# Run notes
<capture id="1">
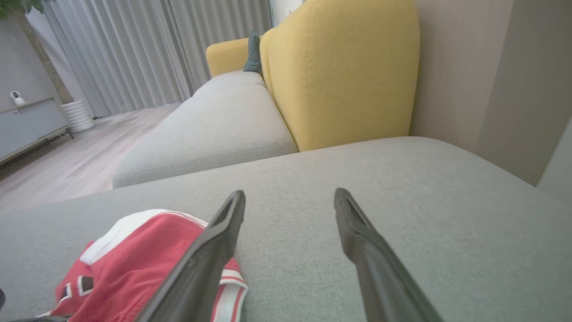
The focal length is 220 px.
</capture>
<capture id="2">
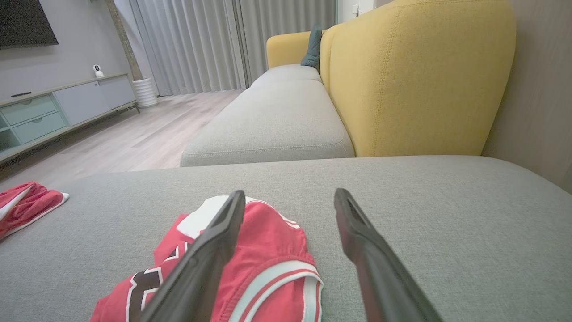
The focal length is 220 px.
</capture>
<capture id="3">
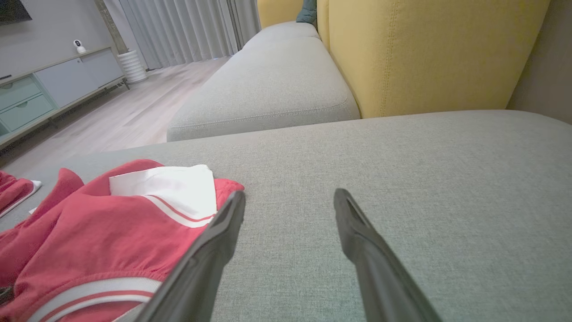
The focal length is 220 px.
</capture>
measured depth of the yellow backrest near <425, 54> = 415 millimeters
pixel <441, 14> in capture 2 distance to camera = 418 millimeters
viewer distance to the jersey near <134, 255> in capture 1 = 171 millimeters
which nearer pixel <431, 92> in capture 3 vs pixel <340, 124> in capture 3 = Pixel <340, 124> in capture 3
